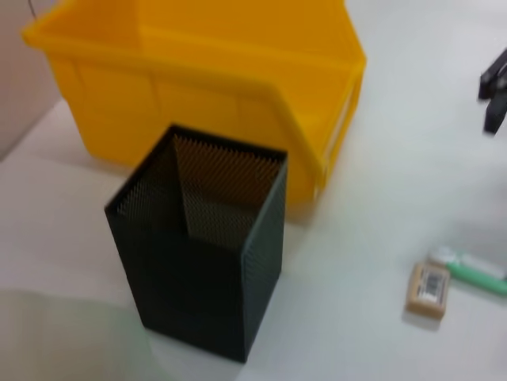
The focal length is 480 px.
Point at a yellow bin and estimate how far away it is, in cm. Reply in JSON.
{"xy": [131, 79], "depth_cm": 33.4}
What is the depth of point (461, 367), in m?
0.288
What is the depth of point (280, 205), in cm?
27.0
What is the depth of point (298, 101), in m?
0.442
